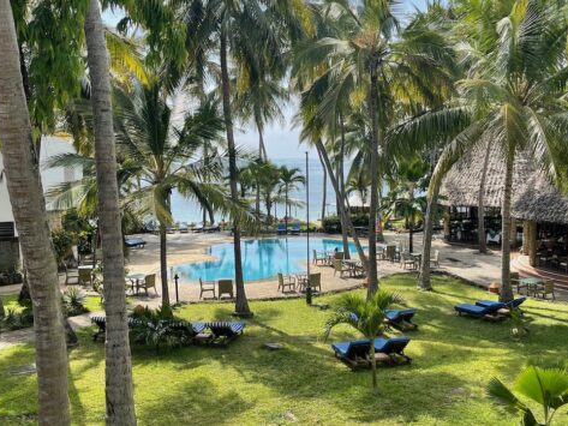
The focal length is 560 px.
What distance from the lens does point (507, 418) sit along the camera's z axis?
25.6 ft

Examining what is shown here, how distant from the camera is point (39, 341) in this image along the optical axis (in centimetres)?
474

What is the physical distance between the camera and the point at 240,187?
38700 millimetres

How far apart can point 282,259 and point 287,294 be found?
1055 centimetres

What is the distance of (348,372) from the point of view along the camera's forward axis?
412 inches

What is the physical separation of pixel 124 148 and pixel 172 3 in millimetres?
3693

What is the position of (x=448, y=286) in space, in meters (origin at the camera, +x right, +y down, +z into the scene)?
(5.64, 2.52, 18.92)

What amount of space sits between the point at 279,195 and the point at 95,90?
34492mm

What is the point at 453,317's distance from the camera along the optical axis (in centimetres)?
1480

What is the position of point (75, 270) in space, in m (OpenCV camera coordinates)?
(-8.46, 2.35, 23.93)

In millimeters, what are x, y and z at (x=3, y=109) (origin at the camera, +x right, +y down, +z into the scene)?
(-2007, -742, 4269)

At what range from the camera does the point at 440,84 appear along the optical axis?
15.4 m

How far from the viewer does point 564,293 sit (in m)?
17.0

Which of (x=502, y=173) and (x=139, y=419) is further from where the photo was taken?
(x=502, y=173)

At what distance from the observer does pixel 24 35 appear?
610 cm

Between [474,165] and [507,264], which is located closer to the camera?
[507,264]

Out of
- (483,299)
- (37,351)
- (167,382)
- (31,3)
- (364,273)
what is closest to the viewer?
(37,351)

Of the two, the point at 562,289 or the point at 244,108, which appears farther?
the point at 244,108

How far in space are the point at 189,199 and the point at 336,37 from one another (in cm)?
650

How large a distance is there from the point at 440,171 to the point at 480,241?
12.9 metres

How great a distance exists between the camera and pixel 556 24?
13546mm

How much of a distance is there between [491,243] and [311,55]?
54.9ft

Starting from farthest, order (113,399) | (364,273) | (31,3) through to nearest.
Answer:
(364,273)
(31,3)
(113,399)
